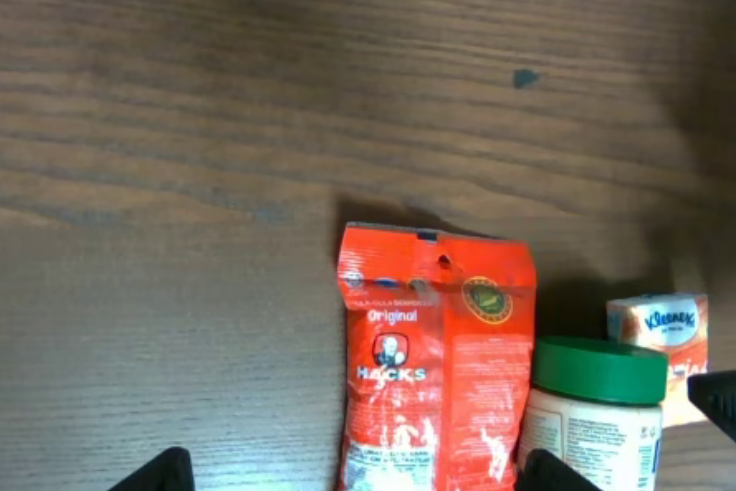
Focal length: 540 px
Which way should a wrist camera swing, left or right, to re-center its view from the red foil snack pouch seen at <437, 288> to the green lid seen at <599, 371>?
right
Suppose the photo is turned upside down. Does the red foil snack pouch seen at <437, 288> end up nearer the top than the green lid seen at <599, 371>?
no
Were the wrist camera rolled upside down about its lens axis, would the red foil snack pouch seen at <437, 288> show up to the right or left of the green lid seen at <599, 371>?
right
